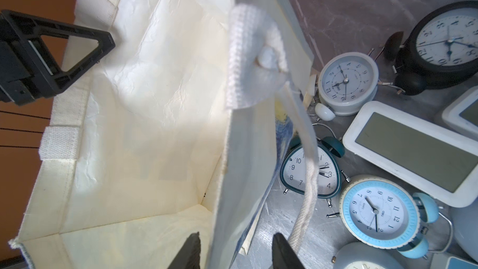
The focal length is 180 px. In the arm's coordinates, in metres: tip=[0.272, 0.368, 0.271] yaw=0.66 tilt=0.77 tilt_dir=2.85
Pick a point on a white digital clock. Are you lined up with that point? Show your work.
White digital clock: pixel (415, 149)
Going straight down, the gripper lands at: (237, 243)
Offset right in the image ≈ 0.135 m
Offset up in the image ≈ 0.062 m
Image right, in the arm's axes = (cos(yaw), sin(yaw)) = (cos(0.66), sin(0.66)) = (0.790, 0.613)
Image up, in the arm's axes = (-sin(yaw), cos(yaw)) = (-0.613, 0.790)
Move = offset right * image right + offset up * image up = 0.135 * (0.790, 0.613) + 0.062 * (-0.613, 0.790) = (0.069, 0.132) m
New position = tip + move = (0.272, 0.368) + (0.069, 0.132) = (0.341, 0.500) m
Distance to move = sqrt(0.069^2 + 0.132^2) = 0.149 m
Lined up (within 0.02 m)? 0.149 >= 0.02, so no
